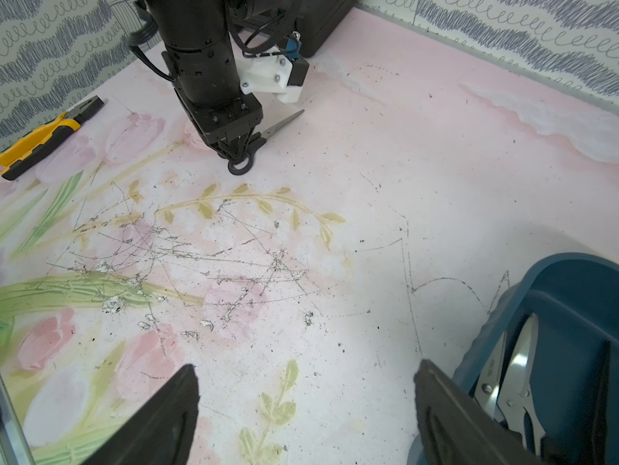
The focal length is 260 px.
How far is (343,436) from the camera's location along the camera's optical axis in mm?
236

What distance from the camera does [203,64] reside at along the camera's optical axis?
0.231 m

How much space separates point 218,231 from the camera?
32.4 centimetres

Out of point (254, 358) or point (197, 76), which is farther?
point (254, 358)

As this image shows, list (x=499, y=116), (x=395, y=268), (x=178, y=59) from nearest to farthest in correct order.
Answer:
(x=178, y=59), (x=395, y=268), (x=499, y=116)

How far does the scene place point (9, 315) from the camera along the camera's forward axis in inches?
11.94

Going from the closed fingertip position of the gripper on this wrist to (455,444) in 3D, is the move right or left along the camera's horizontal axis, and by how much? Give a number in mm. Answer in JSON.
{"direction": "right", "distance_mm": 40}

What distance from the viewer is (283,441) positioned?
23.8 cm

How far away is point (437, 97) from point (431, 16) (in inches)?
6.96

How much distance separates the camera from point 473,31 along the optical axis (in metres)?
0.418

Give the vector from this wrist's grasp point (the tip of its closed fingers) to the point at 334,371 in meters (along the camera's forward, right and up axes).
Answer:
(0.160, 0.025, -0.076)

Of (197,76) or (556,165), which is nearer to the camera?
(197,76)

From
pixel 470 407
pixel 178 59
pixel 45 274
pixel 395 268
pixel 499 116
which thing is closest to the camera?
pixel 470 407

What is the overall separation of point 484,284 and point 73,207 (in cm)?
52.8

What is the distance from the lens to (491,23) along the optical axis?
0.397 m

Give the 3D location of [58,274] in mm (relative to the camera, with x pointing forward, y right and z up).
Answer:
(320, -315, -49)

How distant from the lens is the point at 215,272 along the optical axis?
30.4 cm

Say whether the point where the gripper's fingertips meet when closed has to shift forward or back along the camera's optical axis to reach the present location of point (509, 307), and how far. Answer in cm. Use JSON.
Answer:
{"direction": "forward", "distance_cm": 11.0}

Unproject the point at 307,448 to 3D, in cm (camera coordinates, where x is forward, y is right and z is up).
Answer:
(23.4, -0.2, -17.9)

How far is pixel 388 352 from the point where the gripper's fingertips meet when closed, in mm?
190

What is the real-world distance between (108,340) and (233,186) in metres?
0.217

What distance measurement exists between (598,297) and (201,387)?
37.3 cm

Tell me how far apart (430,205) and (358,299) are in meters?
0.139

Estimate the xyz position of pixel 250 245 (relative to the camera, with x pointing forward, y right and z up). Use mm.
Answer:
(313, -71, -14)

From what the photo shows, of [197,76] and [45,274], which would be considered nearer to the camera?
[197,76]

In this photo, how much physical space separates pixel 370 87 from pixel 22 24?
1.817ft

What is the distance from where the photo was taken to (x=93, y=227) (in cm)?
34.3
